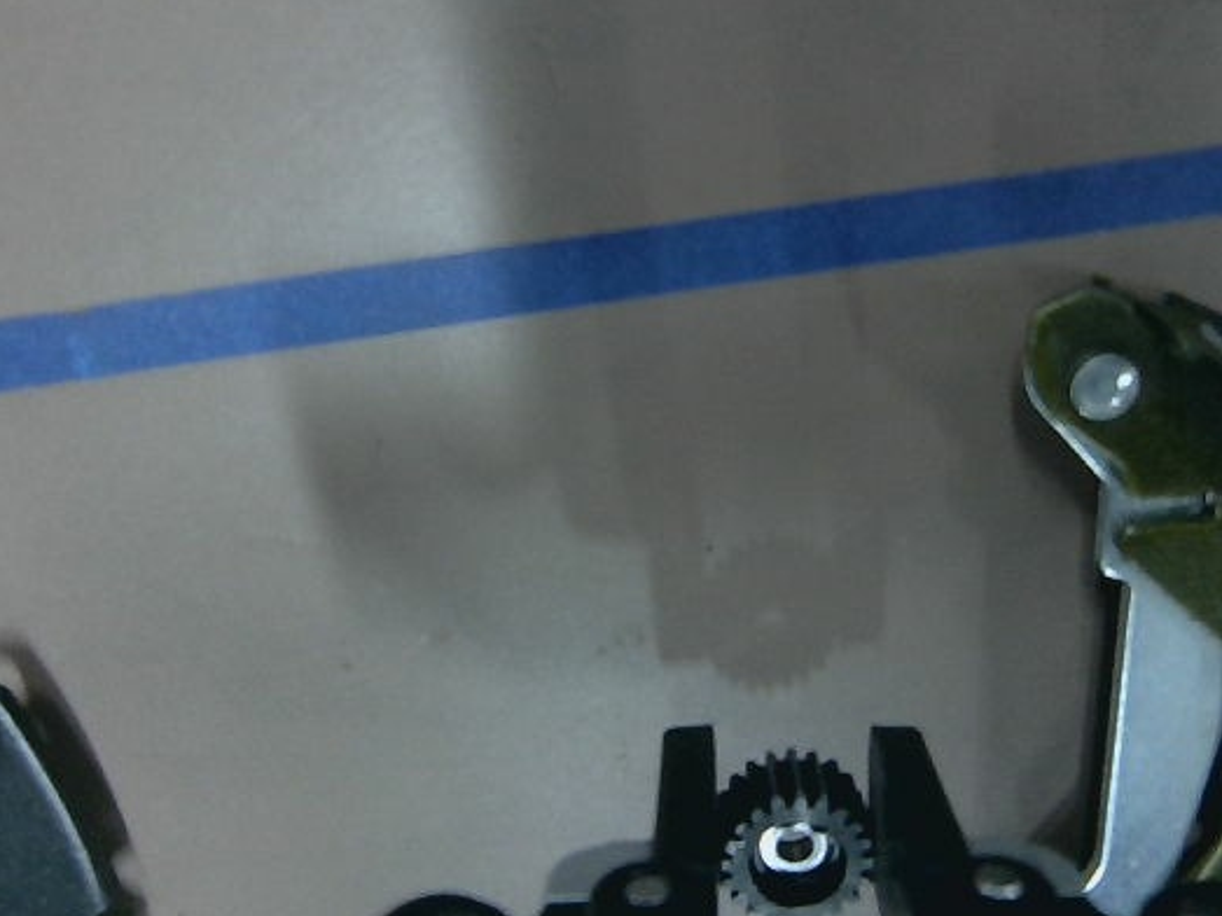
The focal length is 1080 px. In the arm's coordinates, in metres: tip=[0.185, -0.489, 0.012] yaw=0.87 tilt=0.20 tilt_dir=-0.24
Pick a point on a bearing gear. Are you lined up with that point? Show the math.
Bearing gear: at (797, 851)
Where the gripper would land: (791, 794)
Gap right in the picture ≈ 0.000 m
Gap up in the picture ≈ -0.003 m
Picture right, in the arm's axes = (cos(yaw), sin(yaw)) = (cos(0.87), sin(0.87)) = (0.645, 0.764)
Picture up, in the arm's axes = (-sin(yaw), cos(yaw)) = (-0.764, 0.645)
Move = gap right × picture right + gap up × picture up = 0.000 × (0.645, 0.764) + (-0.003) × (-0.764, 0.645) = (0.002, -0.002) m
New position = tip + move = (0.185, -0.489) + (0.002, -0.002) = (0.187, -0.491) m
Length of the move = √(0.002² + (-0.002)²) = 0.003 m
Lined up (within 0.02 m)? 0.003 < 0.02, so yes
